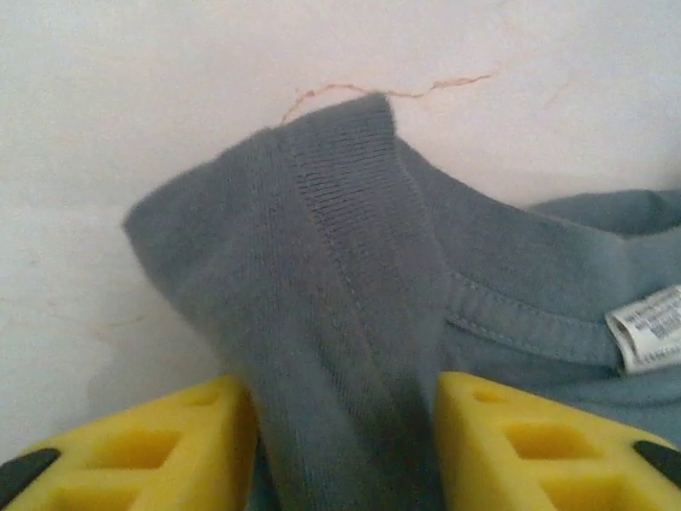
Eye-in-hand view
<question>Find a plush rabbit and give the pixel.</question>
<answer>The camera can't see the plush rabbit from here.</answer>
<question>hand lined up w/ the neck rib at (x=343, y=186) to within 20 mm? True or false?</question>
<answer>false</answer>
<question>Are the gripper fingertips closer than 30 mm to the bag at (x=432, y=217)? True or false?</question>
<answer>I can't spot any bag.</answer>
